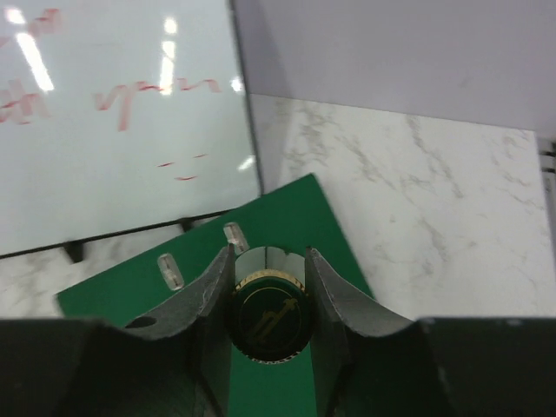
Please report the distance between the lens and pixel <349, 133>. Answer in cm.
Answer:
51.4 centimetres.
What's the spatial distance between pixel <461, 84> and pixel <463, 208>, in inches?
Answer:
6.7 inches.
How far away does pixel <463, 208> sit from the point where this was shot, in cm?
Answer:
48.0 centimetres.
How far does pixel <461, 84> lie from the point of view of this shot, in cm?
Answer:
45.9 centimetres.
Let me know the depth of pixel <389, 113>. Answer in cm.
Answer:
52.9 centimetres.
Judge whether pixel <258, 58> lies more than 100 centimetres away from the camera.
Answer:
No.
